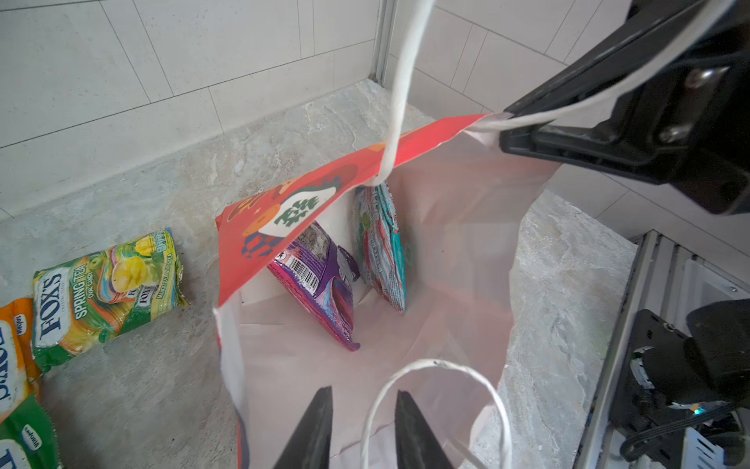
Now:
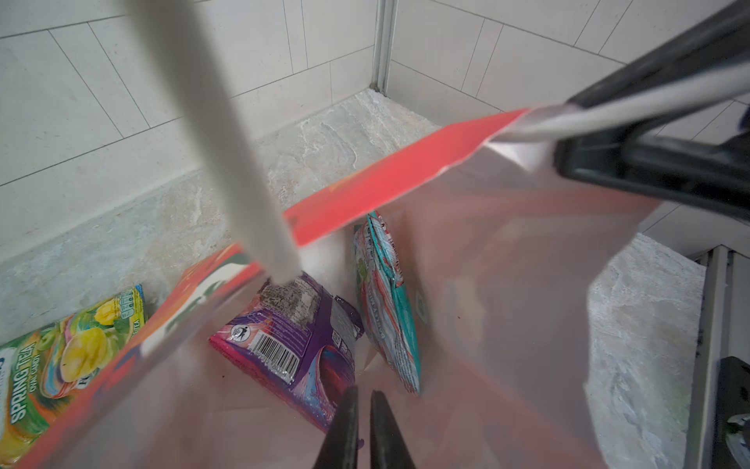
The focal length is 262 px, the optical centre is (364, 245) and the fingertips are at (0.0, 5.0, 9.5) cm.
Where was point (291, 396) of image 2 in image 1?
[314, 303]
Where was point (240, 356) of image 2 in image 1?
[280, 269]
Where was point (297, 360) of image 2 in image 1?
[318, 280]
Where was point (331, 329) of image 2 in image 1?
[338, 266]
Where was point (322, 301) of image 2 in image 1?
[330, 245]
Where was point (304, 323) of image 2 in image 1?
[321, 257]
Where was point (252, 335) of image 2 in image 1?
[287, 257]
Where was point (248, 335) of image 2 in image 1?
[284, 256]
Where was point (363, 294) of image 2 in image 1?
[364, 241]
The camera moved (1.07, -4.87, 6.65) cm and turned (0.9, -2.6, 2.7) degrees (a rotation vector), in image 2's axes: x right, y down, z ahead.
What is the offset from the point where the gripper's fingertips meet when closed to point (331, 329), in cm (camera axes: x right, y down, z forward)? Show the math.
Match in image 1: (338, 266)
Lens distortion: small
Corrected for the turn = (338, 266) rotated by (-0.9, 2.6, -2.7) degrees = (351, 271)
Shift in y = 271 - 329 = -58 px
Pixels from centre = 271 - 245 = 26 px
Depth = (focal length * move down - pixels from centre * move ahead) / shift = (262 * (-4.87) - 26 * 6.65) / (-58) = (-1275.94 - 172.9) / (-58) = -1448.84 / (-58) = 25.0 cm
Right of the camera ≈ -3.1 cm
Down from the camera ≈ 7.5 cm
From the fingertips = (right, down, depth) - fingertips = (-3.1, 7.5, 25.0) - (0.0, 5.0, 9.5) = (-3.1, 2.5, 15.5) cm
Would the fingertips close on that exact spot? no
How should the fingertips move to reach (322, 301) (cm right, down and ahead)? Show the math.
Match in image 1: (330, 245)
Lens distortion: small
Corrected for the turn = (330, 245) rotated by (-0.9, 2.6, -2.7) degrees = (342, 250)
Shift in y = 250 - 301 = -51 px
Pixels from centre = 250 - 245 = 5 px
Depth = (focal length * move down - pixels from centre * move ahead) / shift = (262 * (-4.87) - 5 * 6.65) / (-51) = (-1275.94 - 33.25) / (-51) = -1309.19 / (-51) = 25.7 cm
Right of the camera ≈ -4.1 cm
Down from the camera ≈ 5.1 cm
From the fingertips = (right, down, depth) - fingertips = (-4.1, 5.1, 25.7) - (0.0, 5.0, 9.5) = (-4.1, 0.1, 16.2) cm
Would the fingertips close on that exact spot? no
